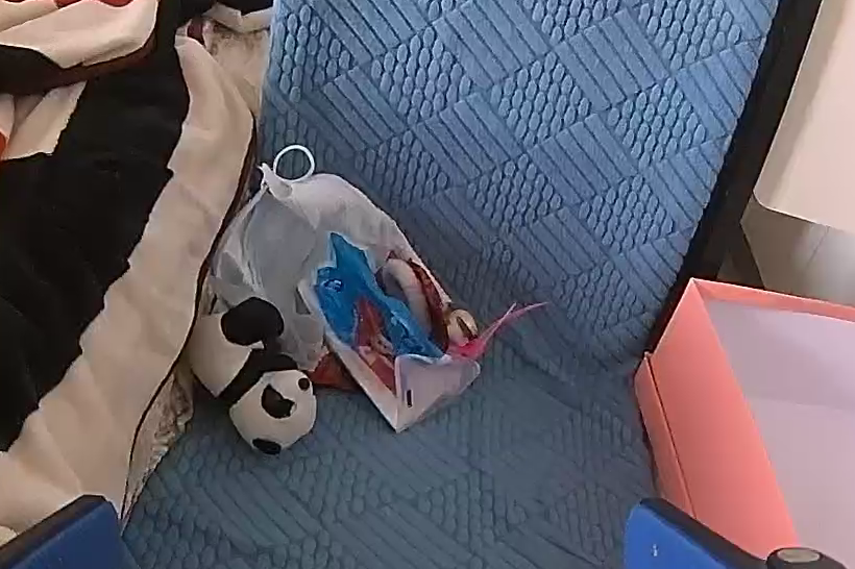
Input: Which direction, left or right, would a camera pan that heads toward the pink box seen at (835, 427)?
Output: Right.
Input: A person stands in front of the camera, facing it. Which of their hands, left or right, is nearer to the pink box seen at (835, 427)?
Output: Left.
